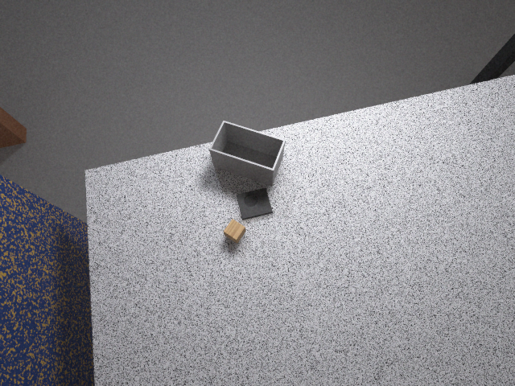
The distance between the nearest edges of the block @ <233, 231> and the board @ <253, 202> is 1.6 cm.
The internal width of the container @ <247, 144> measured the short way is 6.9 cm.
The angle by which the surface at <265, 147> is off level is 90°.
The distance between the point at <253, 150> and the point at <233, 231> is 20.6 cm.
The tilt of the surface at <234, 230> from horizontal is 0°.
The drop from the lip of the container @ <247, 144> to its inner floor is 7.4 cm.
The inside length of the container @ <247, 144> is 13.3 cm.
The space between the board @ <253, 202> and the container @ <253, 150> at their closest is 1.1 cm.
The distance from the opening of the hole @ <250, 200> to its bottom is 0.5 cm.
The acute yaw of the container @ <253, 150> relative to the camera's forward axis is 69°.
